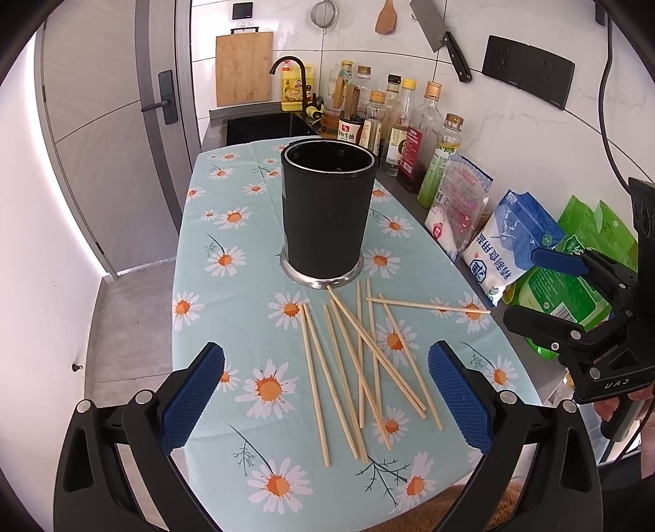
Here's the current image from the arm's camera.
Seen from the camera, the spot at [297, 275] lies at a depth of 34.0 cm.
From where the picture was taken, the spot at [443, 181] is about 38.2 cm away.
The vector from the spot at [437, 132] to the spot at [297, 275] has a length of 38.1 cm.
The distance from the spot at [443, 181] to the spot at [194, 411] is 44.7 cm.
